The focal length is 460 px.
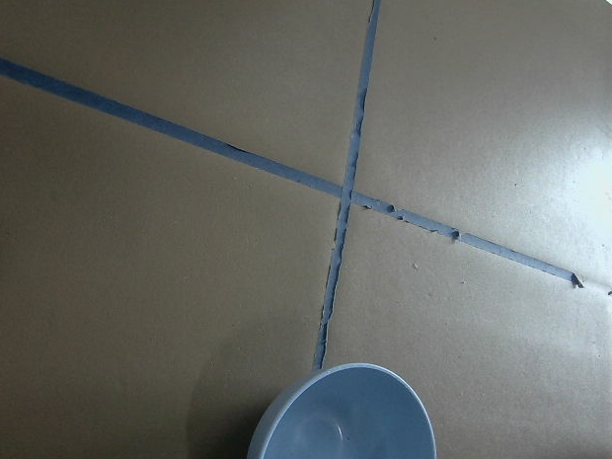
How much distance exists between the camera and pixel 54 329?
257 mm

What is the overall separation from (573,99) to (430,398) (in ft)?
1.285

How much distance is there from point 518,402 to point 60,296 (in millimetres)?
394

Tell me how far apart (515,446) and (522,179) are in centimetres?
25.7

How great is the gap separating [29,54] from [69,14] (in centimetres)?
3.7

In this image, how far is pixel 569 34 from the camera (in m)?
0.552

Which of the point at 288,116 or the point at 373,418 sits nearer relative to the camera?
the point at 373,418

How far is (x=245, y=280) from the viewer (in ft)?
1.031

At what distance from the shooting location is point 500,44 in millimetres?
485

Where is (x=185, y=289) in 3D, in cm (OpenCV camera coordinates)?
(-7.8, 3.9, 29.4)

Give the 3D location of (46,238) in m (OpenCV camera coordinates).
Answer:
(-0.148, 0.005, 0.261)

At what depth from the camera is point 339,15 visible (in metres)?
0.386

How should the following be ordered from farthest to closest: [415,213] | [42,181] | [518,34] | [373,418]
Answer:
[518,34] > [415,213] > [373,418] > [42,181]

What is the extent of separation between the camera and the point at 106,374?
0.266 metres

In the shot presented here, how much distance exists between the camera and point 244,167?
326 mm

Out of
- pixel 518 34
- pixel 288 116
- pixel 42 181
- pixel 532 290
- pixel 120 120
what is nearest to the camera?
pixel 42 181

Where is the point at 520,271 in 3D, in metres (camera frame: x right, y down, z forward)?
(0.210, 0.042, 0.450)

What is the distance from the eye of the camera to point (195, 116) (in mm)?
314

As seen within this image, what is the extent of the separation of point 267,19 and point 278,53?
2.8cm

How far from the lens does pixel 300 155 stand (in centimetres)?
34.9

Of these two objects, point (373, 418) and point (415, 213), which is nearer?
point (373, 418)

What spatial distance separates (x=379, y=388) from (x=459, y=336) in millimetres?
130

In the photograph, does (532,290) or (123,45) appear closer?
(123,45)
